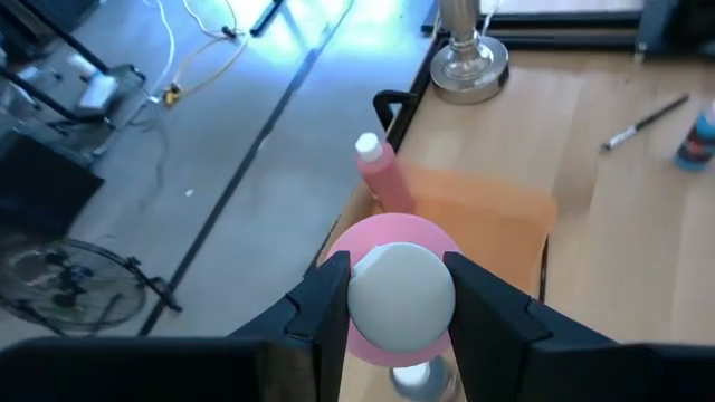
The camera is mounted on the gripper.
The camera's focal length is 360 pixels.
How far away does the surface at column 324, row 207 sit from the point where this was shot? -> Roughly 1.7 metres
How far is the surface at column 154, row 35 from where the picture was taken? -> Roughly 3.3 metres
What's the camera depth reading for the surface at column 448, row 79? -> Roughly 0.6 metres
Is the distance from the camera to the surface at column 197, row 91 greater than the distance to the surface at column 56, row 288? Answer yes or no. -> Yes
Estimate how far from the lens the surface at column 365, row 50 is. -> Roughly 2.2 metres
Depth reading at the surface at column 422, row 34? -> Roughly 2.1 metres
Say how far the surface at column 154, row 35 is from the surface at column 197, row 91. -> Roughly 1.2 metres
